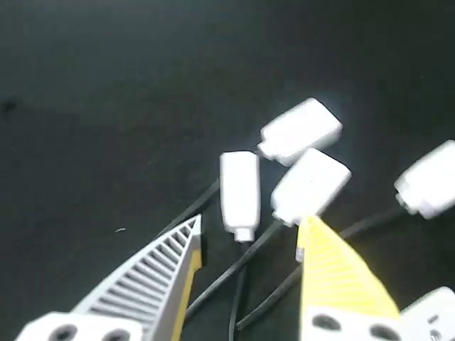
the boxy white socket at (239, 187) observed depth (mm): 205
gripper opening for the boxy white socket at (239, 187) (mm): 26
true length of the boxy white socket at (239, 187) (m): 0.06
